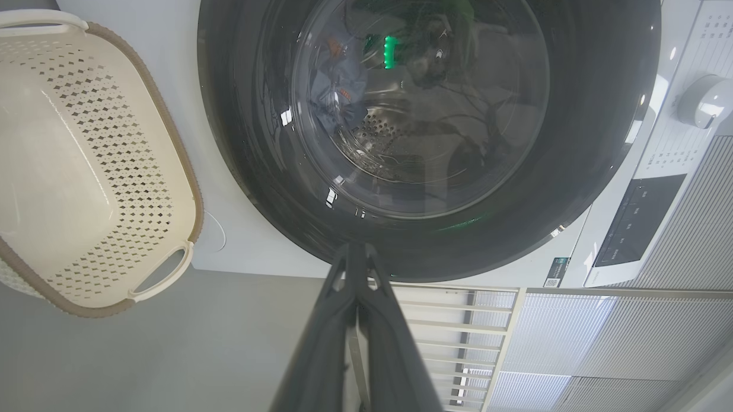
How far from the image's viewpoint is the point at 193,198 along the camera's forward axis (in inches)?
16.43

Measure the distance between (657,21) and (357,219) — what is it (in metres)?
0.354

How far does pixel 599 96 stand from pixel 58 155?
632mm

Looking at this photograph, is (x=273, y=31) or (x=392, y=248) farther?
(x=392, y=248)

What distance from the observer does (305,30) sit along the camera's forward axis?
0.304 m

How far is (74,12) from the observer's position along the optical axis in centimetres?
31.8

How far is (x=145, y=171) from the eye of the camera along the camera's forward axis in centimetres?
39.8

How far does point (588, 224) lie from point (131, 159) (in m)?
0.637

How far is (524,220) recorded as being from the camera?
1.142ft

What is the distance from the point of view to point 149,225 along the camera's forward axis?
1.346 feet

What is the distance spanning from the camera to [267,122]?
33.1cm

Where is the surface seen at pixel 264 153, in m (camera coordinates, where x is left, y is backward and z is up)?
(0.123, -0.344, 0.063)

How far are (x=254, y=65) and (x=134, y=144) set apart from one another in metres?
0.226

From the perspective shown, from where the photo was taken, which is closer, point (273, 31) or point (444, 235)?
point (273, 31)

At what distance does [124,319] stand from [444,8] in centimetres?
61.4

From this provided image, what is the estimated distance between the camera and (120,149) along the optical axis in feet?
1.259

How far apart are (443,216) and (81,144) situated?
50.4 cm

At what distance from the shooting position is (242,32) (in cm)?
28.0

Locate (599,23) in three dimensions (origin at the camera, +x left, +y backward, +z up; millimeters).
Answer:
(-203, -235, 159)

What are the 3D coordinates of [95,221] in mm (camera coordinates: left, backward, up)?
(387, -391, -22)
